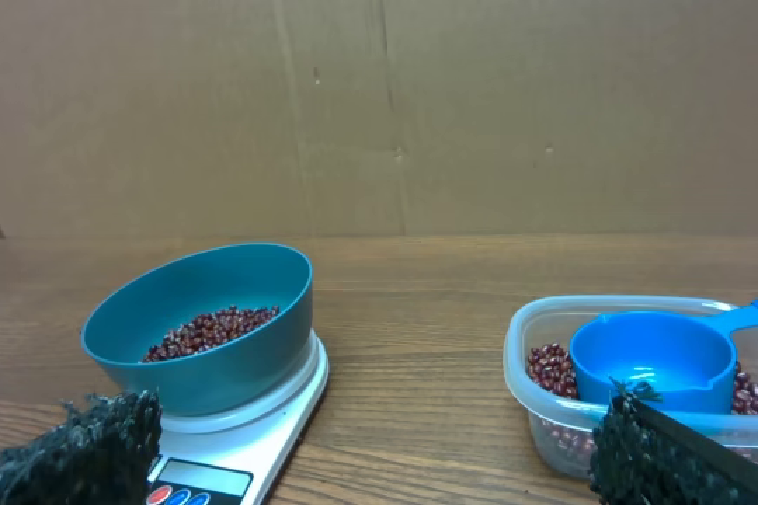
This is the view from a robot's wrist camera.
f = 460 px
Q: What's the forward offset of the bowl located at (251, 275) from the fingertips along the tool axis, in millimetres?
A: That'd be 301 mm.
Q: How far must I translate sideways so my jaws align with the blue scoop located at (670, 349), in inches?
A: 7.4 in to the right, approximately.
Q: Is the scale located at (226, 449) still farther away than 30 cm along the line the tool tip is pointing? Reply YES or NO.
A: NO
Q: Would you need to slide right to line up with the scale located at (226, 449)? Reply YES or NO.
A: NO
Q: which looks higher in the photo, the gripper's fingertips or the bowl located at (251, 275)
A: The bowl located at (251, 275) is higher in the photo.
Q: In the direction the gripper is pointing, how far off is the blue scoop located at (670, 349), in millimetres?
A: I'd say 174 mm.
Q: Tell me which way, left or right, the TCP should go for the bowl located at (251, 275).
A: From what I can see, left.
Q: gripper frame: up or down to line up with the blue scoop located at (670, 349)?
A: Shift down.
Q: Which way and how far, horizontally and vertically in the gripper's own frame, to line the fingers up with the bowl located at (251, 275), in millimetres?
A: Shift 124 mm to the left and 125 mm down.
